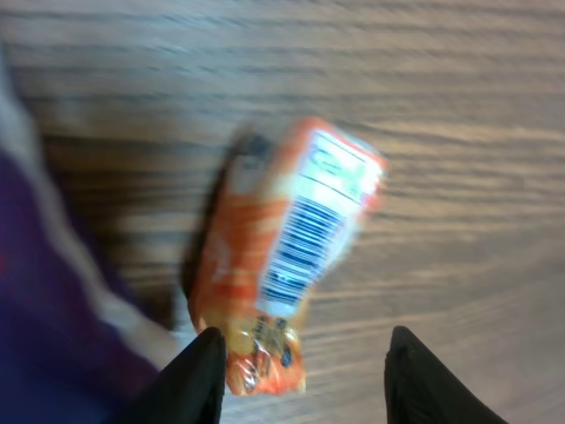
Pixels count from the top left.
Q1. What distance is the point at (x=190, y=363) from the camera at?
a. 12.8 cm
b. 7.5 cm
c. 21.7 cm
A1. b.

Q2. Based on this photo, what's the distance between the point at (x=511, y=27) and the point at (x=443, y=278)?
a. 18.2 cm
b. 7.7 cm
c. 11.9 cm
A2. c.

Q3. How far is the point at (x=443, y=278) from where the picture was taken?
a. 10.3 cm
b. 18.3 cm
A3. b.

